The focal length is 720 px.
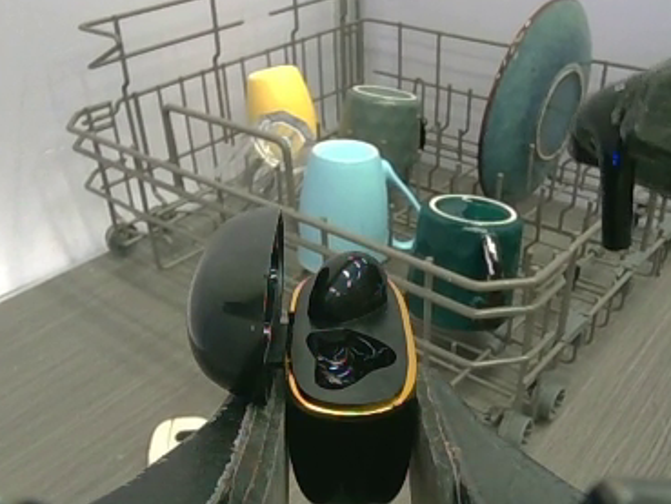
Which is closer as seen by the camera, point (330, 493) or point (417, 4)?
point (330, 493)

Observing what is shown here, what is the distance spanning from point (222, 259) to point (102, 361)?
1.736ft

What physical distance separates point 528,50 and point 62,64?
448 millimetres

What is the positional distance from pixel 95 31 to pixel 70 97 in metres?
0.072

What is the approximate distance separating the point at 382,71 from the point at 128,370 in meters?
0.583

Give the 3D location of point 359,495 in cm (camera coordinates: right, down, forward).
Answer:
(0.4, 4.2, 12.1)

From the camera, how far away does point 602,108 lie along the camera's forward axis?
128 mm

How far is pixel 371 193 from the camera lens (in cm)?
61.4

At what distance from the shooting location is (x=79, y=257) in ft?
2.621

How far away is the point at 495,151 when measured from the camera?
664mm

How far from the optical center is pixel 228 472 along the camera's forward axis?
0.087m

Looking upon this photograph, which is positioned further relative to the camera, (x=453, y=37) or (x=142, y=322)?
(x=453, y=37)

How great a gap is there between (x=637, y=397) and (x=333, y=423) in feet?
1.631

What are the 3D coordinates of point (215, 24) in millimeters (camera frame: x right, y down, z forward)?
(-134, -255, 826)

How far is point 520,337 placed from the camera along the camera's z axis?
22.19 inches

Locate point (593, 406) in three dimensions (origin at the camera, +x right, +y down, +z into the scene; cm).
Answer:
(19.9, 11.9, 53.4)

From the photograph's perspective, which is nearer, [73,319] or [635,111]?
[635,111]

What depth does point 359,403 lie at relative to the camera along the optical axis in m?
0.114

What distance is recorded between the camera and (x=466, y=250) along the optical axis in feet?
1.718

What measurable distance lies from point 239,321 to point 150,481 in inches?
1.24

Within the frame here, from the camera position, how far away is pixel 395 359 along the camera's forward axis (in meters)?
0.123

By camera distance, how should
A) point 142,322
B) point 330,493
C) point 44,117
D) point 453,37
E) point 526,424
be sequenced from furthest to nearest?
point 453,37, point 44,117, point 142,322, point 526,424, point 330,493

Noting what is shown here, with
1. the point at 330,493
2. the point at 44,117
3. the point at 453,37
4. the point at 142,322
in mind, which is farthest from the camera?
the point at 453,37
